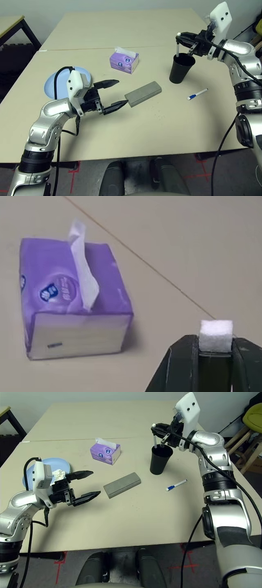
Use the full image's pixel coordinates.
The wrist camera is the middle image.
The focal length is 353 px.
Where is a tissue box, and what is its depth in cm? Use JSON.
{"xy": [75, 303], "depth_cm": 32.1}
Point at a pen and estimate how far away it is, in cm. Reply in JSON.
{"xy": [214, 374], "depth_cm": 12.0}
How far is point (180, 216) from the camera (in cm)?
69.5
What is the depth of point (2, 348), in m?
0.337
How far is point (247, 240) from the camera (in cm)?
72.0
